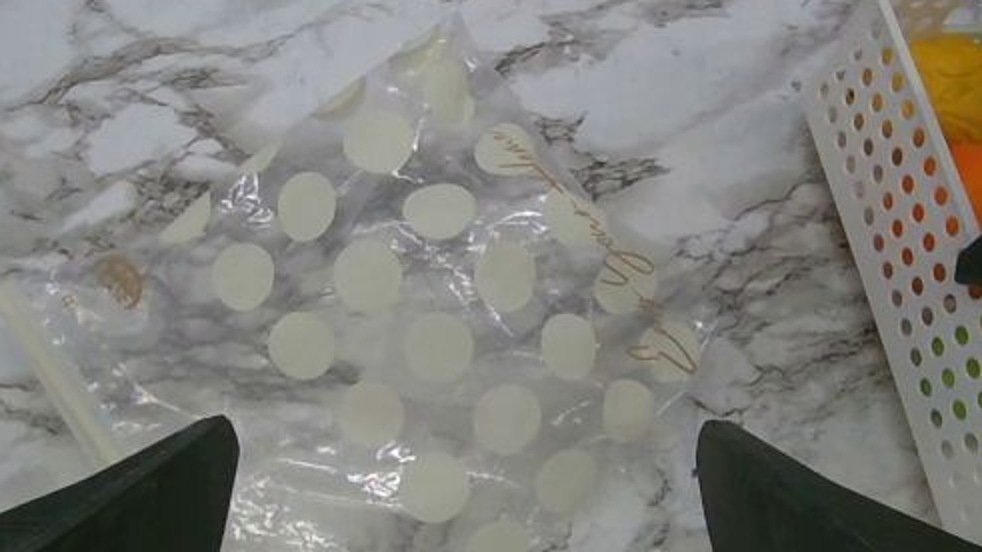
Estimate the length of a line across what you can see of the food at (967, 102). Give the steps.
True span ≈ 5.3 cm
Edges: (963, 39), (971, 141)
Span in pixels = √((971 − 963)² + (141 − 39)²) = 102 px
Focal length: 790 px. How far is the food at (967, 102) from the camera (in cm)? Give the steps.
Depth = focal length × true span ÷ span in pixels = 790 × 5.3 ÷ 102 = 41.0 cm
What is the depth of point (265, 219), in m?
0.34
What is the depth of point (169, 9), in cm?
45.5
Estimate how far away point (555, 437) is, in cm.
33.4
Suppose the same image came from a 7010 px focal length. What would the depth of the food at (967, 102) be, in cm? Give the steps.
Depth = focal length × true span ÷ span in pixels = 7010 × 5.3 ÷ 102 = 364.2 cm
